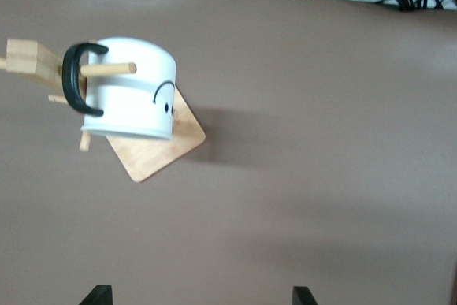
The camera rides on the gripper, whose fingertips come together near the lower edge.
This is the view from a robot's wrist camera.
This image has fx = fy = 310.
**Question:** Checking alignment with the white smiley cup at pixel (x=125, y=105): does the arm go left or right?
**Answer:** Left, no doubt.

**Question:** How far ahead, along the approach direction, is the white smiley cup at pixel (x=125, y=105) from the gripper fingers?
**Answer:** Around 13.1 cm forward.

